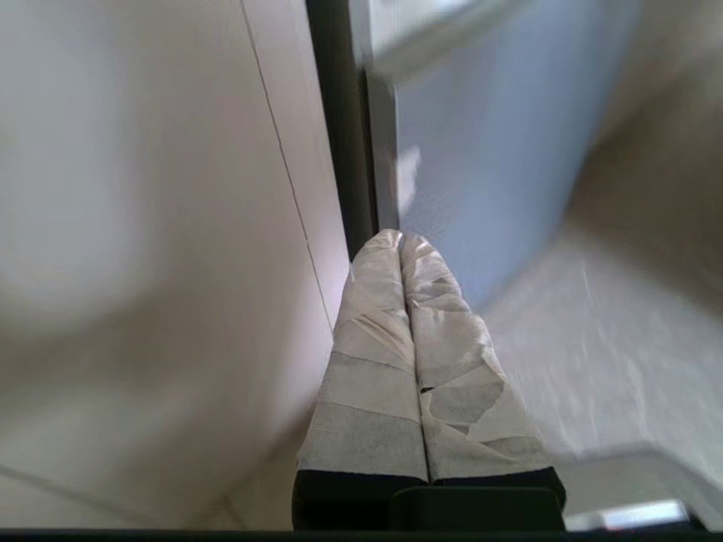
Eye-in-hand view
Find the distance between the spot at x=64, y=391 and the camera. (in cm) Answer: About 55.6 centimeters from the camera.
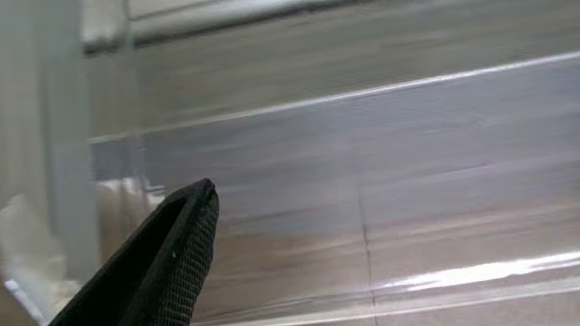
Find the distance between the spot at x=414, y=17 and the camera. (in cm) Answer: About 36.6 centimeters from the camera.
